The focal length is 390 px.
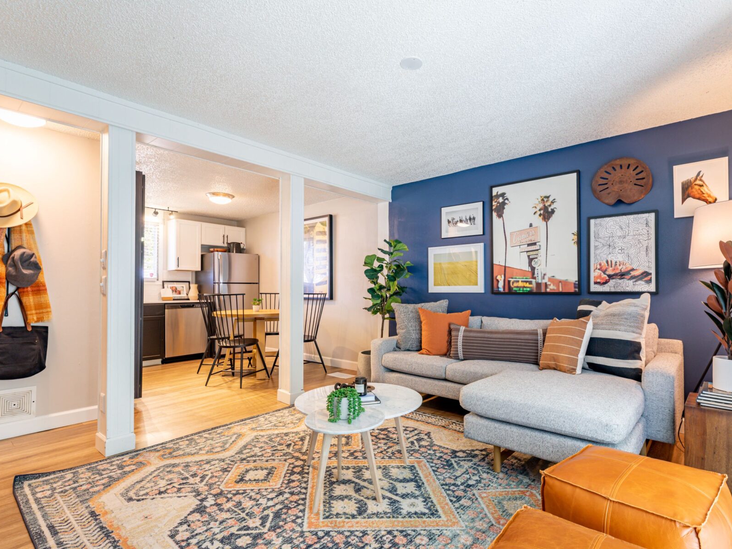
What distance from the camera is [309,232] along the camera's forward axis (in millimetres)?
5984

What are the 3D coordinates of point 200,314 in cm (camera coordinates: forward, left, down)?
(616, 260, 62)

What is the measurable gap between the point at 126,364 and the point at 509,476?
8.37 feet

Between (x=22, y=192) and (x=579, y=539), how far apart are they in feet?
13.2

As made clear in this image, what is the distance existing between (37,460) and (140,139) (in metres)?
2.26

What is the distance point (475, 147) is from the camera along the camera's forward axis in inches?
140

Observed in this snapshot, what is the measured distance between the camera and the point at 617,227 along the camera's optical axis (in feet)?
10.6

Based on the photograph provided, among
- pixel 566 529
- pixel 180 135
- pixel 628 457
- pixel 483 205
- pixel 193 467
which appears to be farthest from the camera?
pixel 483 205

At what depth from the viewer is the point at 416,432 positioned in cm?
291

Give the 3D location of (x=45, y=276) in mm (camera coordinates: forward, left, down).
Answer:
(3136, 2555, 13)

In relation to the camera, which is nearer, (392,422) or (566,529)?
(566,529)

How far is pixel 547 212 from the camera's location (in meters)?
3.63

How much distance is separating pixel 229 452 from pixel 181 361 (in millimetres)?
3926

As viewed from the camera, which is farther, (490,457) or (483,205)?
(483,205)

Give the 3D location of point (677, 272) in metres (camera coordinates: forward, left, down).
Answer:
(2.95, -2.41, -0.02)

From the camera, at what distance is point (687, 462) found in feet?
6.49

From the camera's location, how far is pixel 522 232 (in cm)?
380

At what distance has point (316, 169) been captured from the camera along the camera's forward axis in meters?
4.02

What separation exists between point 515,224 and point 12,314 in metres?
4.33

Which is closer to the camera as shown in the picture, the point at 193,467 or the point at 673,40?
the point at 673,40

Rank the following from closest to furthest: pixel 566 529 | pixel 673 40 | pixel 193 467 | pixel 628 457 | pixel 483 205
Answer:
1. pixel 566 529
2. pixel 628 457
3. pixel 673 40
4. pixel 193 467
5. pixel 483 205

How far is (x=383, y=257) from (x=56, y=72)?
3274mm

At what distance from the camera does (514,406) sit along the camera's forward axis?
7.09ft
